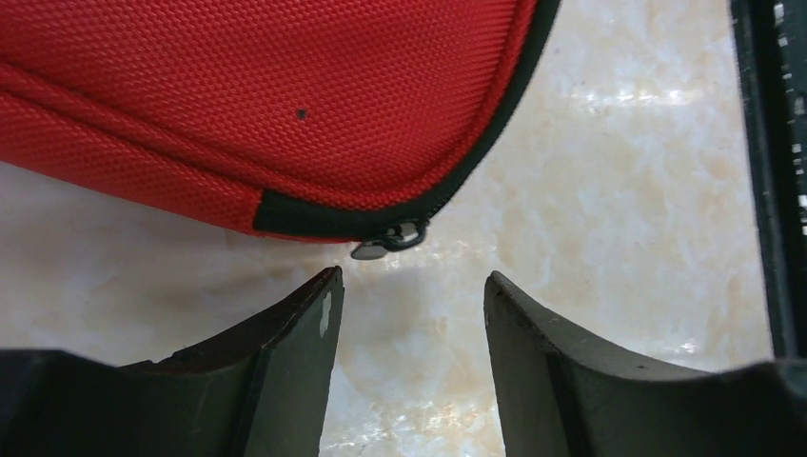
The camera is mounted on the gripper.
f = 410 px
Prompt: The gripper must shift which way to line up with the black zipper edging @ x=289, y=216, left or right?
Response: Left for the black zipper edging @ x=289, y=216.

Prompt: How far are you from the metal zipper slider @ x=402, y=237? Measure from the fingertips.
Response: Around 5.4 centimeters, I'd say.

